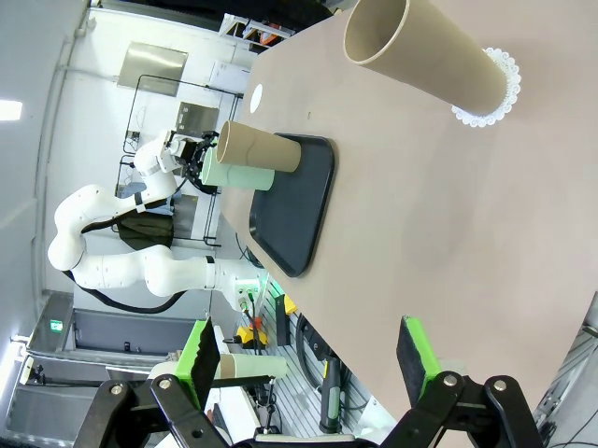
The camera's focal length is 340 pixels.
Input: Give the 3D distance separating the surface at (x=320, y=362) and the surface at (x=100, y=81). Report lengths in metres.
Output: 4.196
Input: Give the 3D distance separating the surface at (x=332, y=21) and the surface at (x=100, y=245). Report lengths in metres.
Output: 4.237
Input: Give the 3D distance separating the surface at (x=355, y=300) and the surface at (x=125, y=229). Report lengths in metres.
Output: 4.038
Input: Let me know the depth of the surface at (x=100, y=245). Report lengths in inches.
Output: 152.1
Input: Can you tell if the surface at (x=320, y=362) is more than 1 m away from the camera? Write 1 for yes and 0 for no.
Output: 0
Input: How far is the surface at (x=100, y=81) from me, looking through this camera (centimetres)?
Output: 334.0
